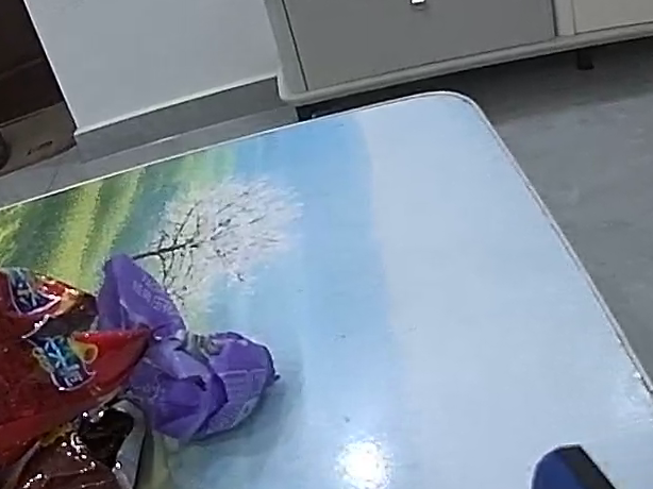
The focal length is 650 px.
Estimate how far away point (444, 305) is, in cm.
29.0
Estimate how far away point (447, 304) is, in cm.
29.1
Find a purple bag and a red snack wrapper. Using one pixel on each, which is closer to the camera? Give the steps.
Purple bag: at (195, 385), depth ≈ 24.8 cm
Red snack wrapper: at (12, 356), depth ≈ 22.4 cm
Compare the depths: 22.4 < 24.8
Closer to the camera: red snack wrapper
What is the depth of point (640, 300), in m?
0.83
